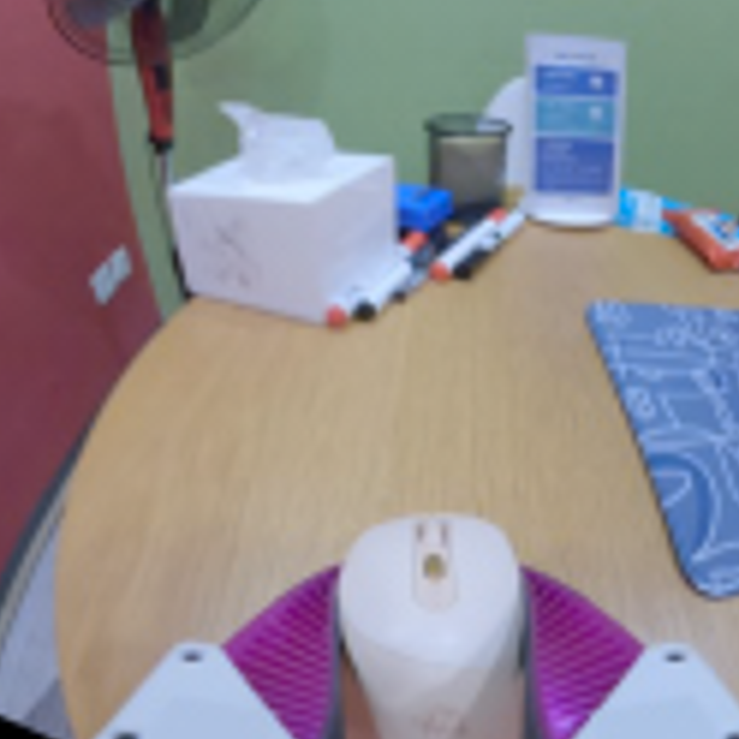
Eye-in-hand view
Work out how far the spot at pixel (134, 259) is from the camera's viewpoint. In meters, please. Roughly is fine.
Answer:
Somewhere near 1.49 meters.
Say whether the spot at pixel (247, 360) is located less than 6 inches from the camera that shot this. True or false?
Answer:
False.
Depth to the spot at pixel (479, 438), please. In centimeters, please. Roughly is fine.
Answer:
It's 27 centimeters away.
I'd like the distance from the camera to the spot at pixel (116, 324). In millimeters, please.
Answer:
Close to 1426 millimeters.
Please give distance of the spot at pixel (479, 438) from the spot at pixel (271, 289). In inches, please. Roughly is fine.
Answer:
It's about 8 inches.
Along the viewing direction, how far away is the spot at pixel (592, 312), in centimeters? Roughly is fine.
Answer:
Roughly 36 centimeters from the viewpoint.
